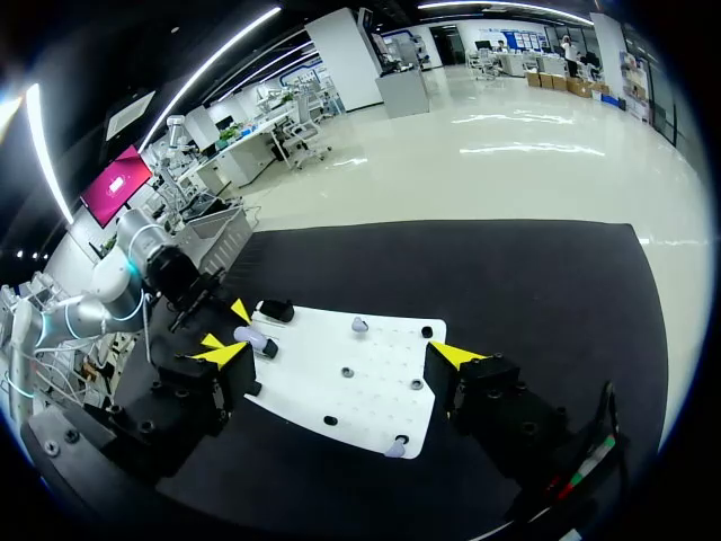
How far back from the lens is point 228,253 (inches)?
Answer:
~20.2 inches.
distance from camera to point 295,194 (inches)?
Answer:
~101.5 inches.
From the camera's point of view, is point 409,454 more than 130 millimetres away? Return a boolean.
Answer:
True
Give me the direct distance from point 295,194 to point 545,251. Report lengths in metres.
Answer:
~2.594 metres.
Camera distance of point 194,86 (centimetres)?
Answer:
~342.9 centimetres.
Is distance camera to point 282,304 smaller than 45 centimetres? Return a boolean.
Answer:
True
